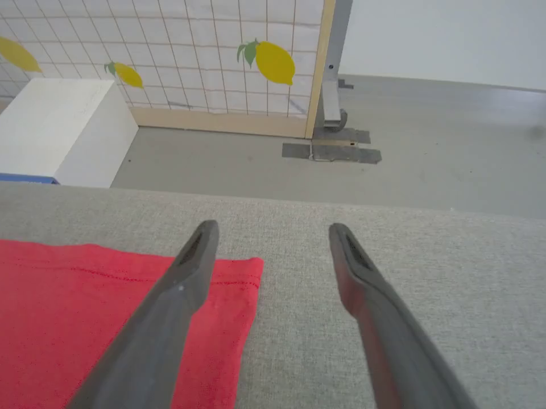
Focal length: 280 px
Operator: Give a pixel on a grey fabric-covered table, and its distance along the optical axis in centimeters.
Robot: 412,272, 18 cm
Operator: Please tell me the depth of the freestanding screen at 184,51 as seen from the camera. (Unit: centimeters) Round it.
Robot: Approx. 57 cm.
Operator: Where in the image do you see a plain white block, and how far from the camera (in centimeters)?
Robot: 42,130, 55 cm
